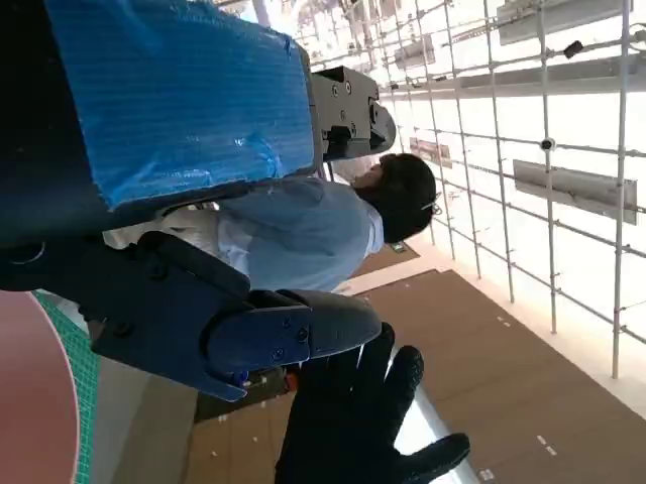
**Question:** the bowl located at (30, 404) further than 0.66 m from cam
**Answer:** No

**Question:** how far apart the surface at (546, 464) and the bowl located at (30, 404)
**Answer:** Approx. 2.44 m

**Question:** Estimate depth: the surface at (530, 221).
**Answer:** Approx. 3.43 m

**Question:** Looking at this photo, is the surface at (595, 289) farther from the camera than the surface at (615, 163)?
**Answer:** Yes

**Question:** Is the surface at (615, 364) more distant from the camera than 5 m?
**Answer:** No

